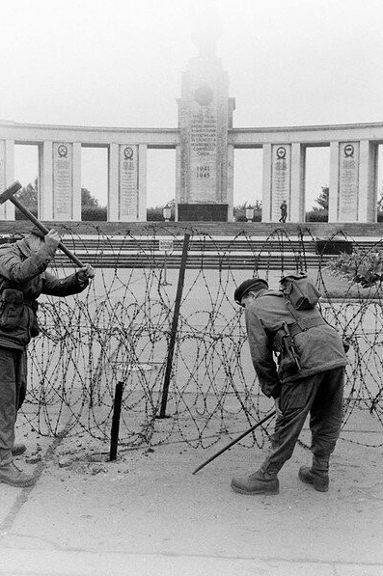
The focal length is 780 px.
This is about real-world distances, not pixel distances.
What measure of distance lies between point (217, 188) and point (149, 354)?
116 feet

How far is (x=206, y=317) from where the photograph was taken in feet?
44.7

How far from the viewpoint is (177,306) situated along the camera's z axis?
23.7 feet

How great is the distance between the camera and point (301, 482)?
557 cm

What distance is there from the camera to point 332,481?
5613mm

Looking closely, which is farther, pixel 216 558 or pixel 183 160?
pixel 183 160

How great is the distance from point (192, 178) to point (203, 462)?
40342 millimetres

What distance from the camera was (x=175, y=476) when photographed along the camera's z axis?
569 cm

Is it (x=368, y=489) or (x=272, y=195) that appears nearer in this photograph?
(x=368, y=489)

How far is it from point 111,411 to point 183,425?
74 cm

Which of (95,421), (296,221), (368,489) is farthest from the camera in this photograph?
(296,221)

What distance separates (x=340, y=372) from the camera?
5214 mm

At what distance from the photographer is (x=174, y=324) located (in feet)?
23.4

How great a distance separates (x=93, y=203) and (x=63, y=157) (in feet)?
99.5

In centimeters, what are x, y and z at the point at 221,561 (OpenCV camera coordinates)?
(16, 150, 422)

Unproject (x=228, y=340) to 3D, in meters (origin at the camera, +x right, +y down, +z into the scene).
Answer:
(0.55, 0.78, 11.65)

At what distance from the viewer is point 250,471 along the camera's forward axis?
19.0 feet

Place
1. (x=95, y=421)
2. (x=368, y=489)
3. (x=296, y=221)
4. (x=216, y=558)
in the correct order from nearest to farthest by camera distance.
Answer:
(x=216, y=558)
(x=368, y=489)
(x=95, y=421)
(x=296, y=221)

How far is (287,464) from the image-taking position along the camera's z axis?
19.8 ft

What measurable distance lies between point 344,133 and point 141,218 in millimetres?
12696

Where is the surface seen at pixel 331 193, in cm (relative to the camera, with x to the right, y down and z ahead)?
(801, -542, 4485)

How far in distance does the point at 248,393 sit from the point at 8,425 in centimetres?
237
